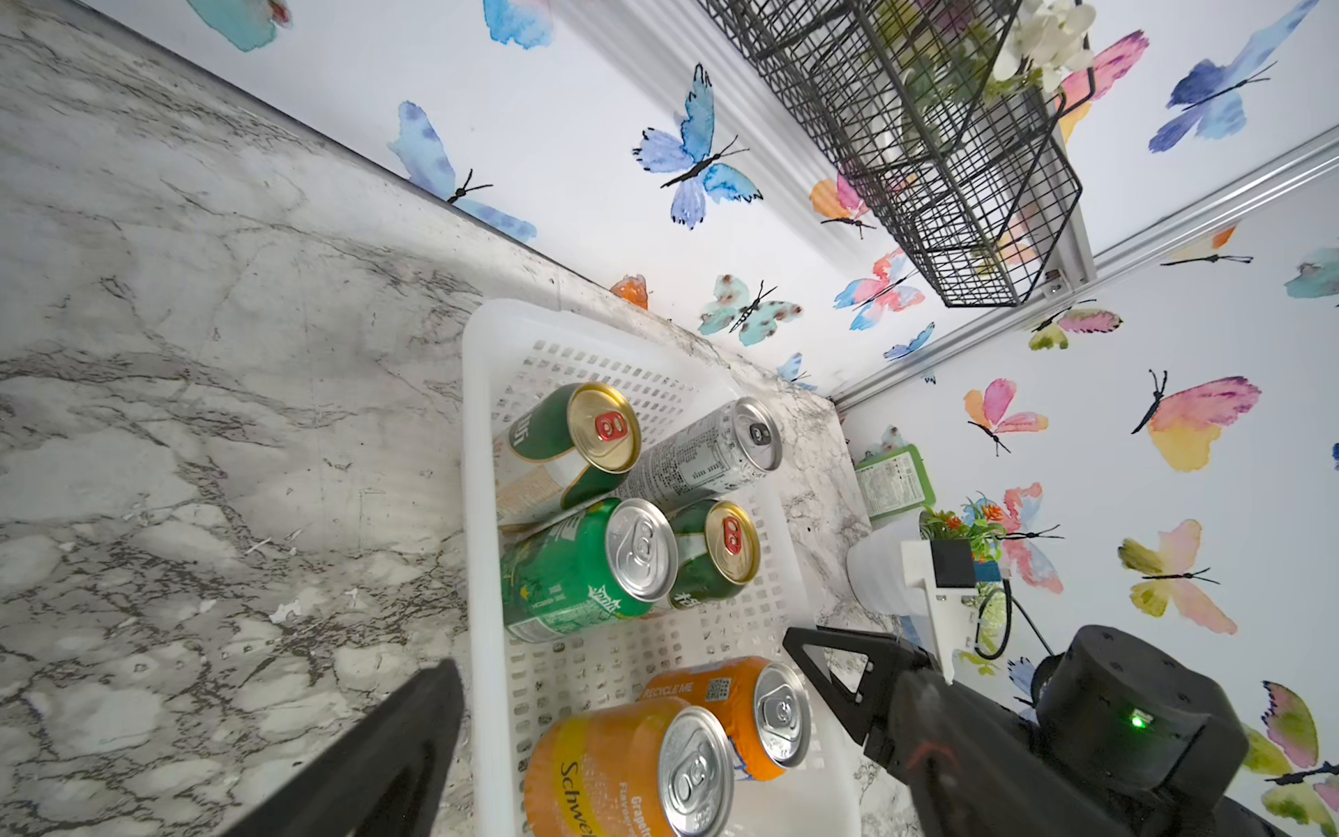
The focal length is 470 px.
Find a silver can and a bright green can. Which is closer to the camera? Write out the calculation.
Silver can: at (722, 451), depth ≈ 32.5 cm
Bright green can: at (588, 573), depth ≈ 24.6 cm
Compare the depths: 24.6 < 32.5
Closer to the camera: bright green can
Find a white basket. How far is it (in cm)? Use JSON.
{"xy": [532, 350], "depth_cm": 29.9}
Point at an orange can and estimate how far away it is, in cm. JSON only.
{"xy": [630, 771], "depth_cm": 22.5}
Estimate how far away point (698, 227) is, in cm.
50.1
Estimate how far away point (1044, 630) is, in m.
0.65
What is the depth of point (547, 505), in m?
0.28
